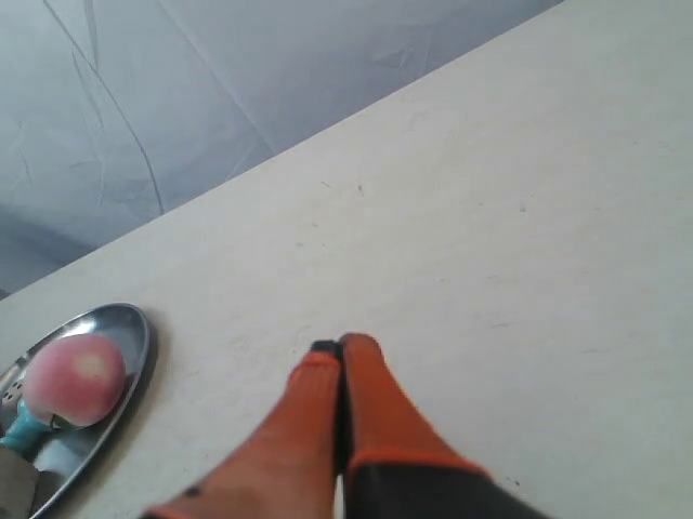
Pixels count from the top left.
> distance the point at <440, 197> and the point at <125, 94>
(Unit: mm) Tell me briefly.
524 millimeters
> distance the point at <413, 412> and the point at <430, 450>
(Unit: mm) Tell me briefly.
12 millimeters
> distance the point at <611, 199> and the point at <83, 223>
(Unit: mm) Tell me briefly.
828 millimeters
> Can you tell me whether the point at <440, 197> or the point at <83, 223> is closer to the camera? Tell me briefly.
The point at <440, 197> is nearer.
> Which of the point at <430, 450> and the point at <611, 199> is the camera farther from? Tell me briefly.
It's the point at <611, 199>.
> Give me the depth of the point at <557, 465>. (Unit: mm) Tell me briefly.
It's 252 millimeters away.
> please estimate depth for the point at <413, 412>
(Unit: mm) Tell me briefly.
About 87 millimeters.
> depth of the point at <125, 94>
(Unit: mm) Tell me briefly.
I'd estimate 757 millimeters.
